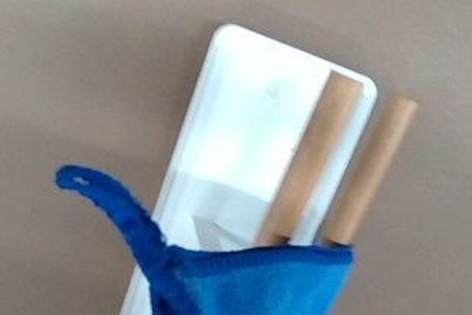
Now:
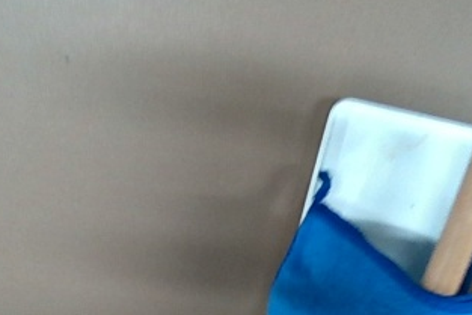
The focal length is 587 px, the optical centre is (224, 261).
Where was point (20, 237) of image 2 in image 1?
out of view
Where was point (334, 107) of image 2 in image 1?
[215, 34]
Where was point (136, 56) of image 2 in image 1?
out of view
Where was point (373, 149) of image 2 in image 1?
[255, 83]
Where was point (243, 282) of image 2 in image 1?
hidden
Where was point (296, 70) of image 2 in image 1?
out of view
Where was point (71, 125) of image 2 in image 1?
out of view
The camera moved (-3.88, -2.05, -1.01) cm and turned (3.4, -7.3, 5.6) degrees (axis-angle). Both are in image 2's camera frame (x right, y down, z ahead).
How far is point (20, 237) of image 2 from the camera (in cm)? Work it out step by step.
Match in image 1: out of view, so can't triangulate
Estimated depth ≈ 37.2 cm
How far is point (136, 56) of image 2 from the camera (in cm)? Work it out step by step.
Match in image 1: out of view, so can't triangulate
Estimated depth ≈ 34.0 cm
